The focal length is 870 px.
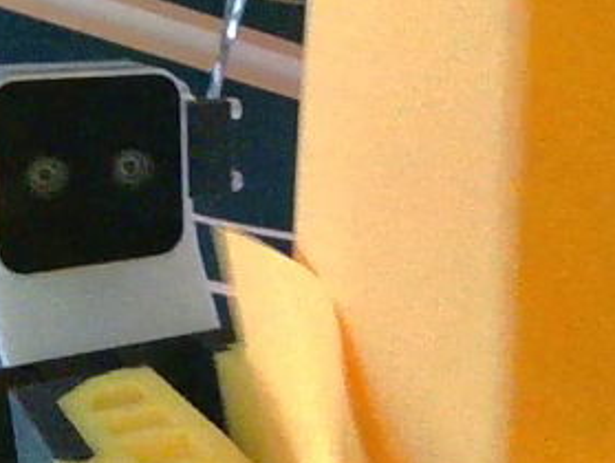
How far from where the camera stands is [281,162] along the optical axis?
71.6 centimetres

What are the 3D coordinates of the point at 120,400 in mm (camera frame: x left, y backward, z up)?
(31, -147, -28)

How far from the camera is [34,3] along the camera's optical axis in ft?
2.20

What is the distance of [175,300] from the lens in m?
0.20

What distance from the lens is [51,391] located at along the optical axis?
0.496ft

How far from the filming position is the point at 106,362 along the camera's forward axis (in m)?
0.18

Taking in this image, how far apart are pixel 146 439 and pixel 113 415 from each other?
1.1 cm

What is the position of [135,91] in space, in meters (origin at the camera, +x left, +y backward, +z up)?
(0.037, -0.186, 0.030)

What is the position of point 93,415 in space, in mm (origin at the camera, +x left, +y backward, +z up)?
(34, -141, -29)

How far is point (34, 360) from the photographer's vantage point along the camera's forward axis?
0.18 m

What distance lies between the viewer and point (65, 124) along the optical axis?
181mm

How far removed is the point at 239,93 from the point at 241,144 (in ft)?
0.14

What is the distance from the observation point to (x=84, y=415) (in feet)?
0.46

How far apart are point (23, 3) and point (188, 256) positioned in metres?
0.54

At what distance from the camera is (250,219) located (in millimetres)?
726
